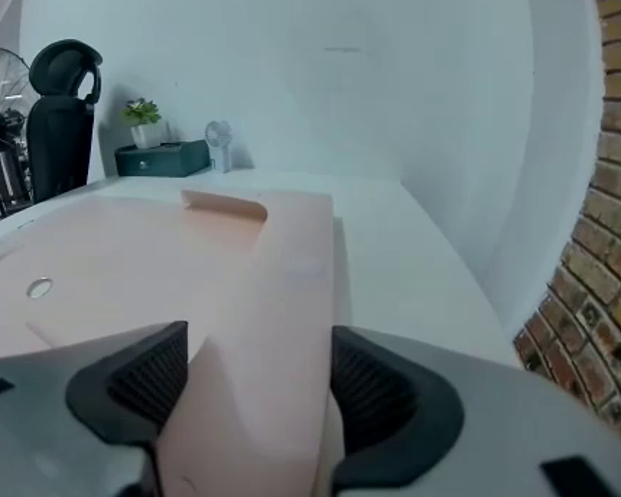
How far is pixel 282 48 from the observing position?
15.10 inches

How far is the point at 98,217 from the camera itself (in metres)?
0.192

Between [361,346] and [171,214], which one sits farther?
[171,214]

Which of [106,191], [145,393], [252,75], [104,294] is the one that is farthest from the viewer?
[252,75]

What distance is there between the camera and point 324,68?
0.404m

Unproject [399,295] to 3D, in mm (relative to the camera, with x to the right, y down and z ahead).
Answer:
(81, 44, 201)

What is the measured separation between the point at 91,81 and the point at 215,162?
55.6cm

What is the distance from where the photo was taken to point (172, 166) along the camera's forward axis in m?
0.428

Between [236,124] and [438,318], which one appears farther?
[236,124]

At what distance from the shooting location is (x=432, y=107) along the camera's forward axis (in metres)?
0.418

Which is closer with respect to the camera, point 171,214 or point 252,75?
point 171,214

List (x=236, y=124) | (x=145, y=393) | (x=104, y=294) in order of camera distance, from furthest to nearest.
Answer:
(x=236, y=124)
(x=104, y=294)
(x=145, y=393)

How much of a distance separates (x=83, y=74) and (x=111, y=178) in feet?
1.117

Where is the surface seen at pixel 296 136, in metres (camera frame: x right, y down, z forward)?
(-0.026, -0.276, 0.496)

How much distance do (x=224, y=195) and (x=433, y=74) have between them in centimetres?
52.4

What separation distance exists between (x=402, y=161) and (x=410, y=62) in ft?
0.743

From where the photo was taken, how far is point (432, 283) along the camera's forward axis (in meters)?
0.218

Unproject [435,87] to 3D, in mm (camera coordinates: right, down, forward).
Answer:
(300, -341, 393)

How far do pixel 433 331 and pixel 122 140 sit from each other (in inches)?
38.47

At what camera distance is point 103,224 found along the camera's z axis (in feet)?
0.585

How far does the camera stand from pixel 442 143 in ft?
1.495

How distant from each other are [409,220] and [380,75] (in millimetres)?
338

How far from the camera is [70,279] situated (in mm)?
114
